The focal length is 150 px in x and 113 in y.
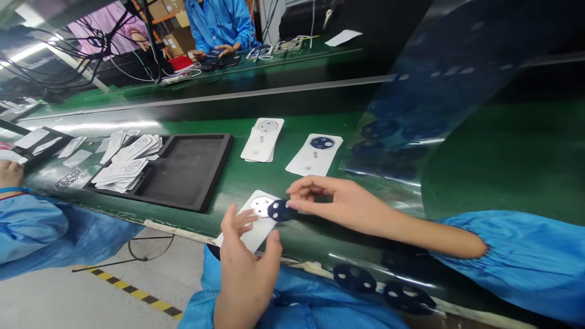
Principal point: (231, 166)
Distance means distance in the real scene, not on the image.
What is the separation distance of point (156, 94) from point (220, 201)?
1271 millimetres

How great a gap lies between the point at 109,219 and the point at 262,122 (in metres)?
0.822

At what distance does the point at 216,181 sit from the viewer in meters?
0.363

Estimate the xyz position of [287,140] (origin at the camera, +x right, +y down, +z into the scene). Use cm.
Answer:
(15.6, -9.8, 40.5)

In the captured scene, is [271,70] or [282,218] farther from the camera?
[271,70]

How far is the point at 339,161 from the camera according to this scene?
0.328 m

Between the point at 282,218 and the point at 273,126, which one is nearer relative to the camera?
the point at 282,218

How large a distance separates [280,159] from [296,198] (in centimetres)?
16.9

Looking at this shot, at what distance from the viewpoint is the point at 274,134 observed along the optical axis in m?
0.389

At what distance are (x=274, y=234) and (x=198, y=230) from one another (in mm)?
182

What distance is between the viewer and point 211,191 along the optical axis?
1.135 ft

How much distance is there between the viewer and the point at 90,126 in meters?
0.866

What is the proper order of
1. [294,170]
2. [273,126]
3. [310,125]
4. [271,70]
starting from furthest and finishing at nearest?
[271,70] → [310,125] → [273,126] → [294,170]

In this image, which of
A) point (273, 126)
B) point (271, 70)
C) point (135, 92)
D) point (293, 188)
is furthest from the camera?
point (135, 92)

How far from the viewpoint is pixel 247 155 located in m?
0.389

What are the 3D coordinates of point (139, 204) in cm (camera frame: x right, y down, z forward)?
(-26.7, 14.1, 41.8)

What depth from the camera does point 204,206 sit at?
1.063 ft

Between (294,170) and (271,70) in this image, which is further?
(271,70)

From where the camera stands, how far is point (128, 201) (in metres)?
0.433

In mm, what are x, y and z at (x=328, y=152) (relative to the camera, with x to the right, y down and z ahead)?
(233, -46, 348)

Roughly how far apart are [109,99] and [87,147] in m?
0.977

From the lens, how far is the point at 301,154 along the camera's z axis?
0.362 metres

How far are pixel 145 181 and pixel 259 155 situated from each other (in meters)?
0.359
